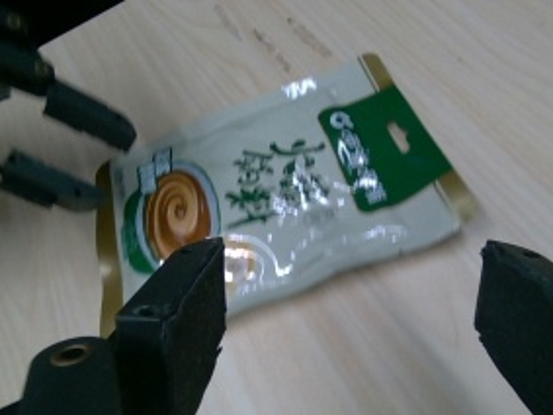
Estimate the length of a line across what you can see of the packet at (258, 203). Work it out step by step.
Real span ≈ 18.6 cm
Opposite edges: (101, 264), (430, 137)
Span in the image = √((430 - 101)² + (264 - 137)²) = 353 px
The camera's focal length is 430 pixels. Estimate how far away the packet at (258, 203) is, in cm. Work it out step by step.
Depth = focal length × real span / span in the image = 430 × 18.6 / 353 = 22.7 cm
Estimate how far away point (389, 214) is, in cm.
20.8
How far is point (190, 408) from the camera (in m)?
0.078
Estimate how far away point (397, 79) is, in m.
0.249
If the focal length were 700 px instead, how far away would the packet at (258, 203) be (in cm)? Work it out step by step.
Depth = focal length × real span / span in the image = 700 × 18.6 / 353 = 36.9 cm
